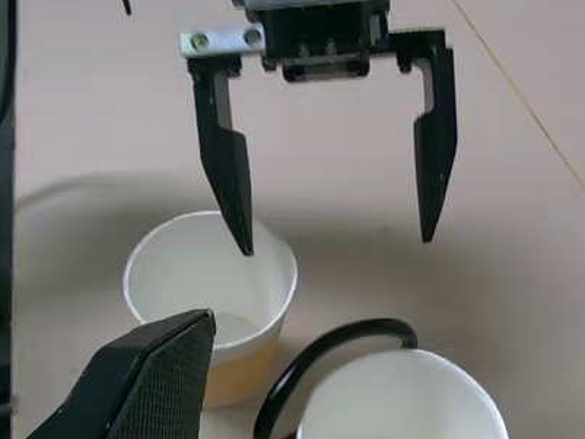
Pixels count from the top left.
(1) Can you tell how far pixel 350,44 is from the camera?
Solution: 8.1 inches
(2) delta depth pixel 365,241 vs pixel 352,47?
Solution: 6.8 inches
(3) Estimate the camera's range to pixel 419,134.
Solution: 9.1 inches
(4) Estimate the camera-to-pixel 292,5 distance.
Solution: 7.6 inches
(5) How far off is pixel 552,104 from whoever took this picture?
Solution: 19.2 inches
